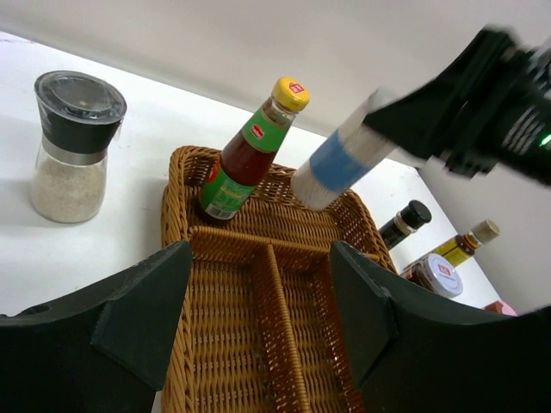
Need depth of the sauce bottle at (x=244, y=163) from the camera.
approximately 334 millimetres
Please say if the sauce bottle at (x=244, y=163) is on the left or right of the tool.
left
Determine the axial distance between the fingertips and the tray at (x=259, y=344).
approximately 28 millimetres
Along the approach direction, how far is the jar at (x=81, y=107) past the fingertips?
approximately 133 millimetres
how much do we shift the wrist sideways to center the fingers on the jar at (x=81, y=107)
left 134 millimetres
